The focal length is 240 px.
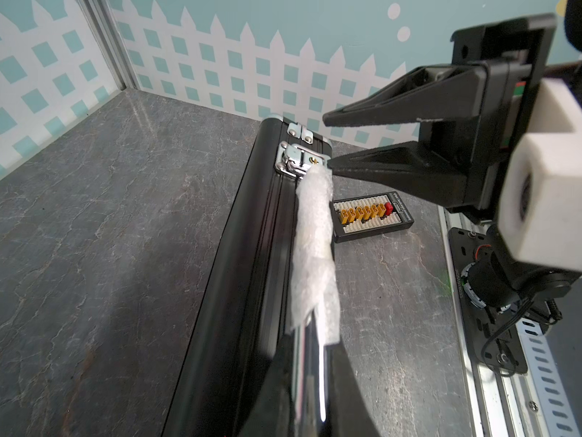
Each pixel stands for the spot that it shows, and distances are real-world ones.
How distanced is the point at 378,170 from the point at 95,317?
0.35 metres

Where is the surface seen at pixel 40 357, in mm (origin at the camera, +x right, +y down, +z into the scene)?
(-258, 135, 281)

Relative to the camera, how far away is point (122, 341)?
29.3cm

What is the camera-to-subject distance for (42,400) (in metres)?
0.26

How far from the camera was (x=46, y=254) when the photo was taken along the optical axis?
1.134 ft

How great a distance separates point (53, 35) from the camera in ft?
1.55

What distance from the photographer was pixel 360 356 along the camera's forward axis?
0.29 meters

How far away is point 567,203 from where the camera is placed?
0.06m

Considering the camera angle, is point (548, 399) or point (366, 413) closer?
point (366, 413)

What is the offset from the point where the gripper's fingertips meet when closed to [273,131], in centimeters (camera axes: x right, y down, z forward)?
(-2.0, -10.9, 8.6)

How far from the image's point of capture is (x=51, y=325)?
0.983ft

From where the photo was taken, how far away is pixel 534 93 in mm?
105

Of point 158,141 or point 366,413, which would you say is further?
point 158,141

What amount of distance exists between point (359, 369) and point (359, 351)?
19 millimetres

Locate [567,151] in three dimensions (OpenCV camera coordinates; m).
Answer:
(0.079, -0.018, 0.063)

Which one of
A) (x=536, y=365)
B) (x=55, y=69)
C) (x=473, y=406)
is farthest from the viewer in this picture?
(x=55, y=69)

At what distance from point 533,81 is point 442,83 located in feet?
0.13

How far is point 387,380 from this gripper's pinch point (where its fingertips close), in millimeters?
248

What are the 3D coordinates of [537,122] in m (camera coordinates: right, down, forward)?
(0.112, -0.040, 0.100)

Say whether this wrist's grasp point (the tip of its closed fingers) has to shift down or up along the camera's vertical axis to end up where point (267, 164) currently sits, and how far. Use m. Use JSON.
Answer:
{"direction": "up", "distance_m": 0.081}

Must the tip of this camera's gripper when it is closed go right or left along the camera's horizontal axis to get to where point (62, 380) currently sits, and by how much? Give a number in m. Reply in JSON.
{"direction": "left", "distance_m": 0.237}

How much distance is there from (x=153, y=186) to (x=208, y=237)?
0.453 feet

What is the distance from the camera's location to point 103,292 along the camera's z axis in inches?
12.69

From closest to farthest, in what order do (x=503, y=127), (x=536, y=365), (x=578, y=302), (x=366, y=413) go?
(x=366, y=413)
(x=503, y=127)
(x=536, y=365)
(x=578, y=302)

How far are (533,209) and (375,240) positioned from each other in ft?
1.09

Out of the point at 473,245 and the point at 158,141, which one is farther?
the point at 158,141
